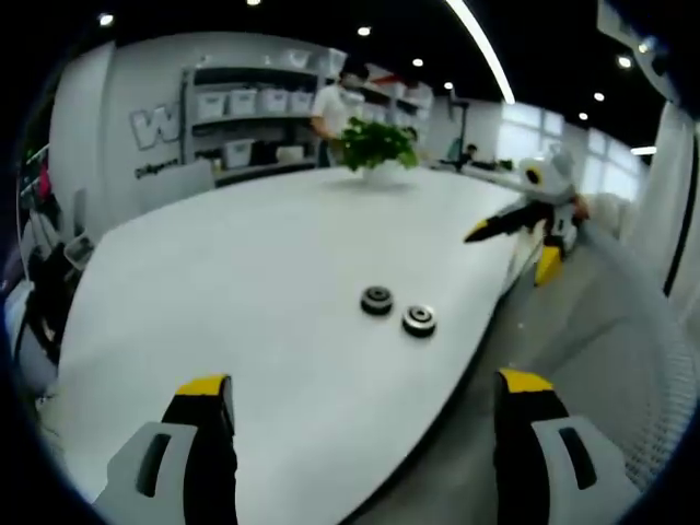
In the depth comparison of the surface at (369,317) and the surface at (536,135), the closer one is the surface at (369,317).
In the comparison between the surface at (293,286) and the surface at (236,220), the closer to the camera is the surface at (293,286).
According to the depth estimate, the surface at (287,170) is two thousand seven hundred fifty-eight millimetres from the camera.
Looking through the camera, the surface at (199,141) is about one thousand eight hundred twenty-four millimetres away.
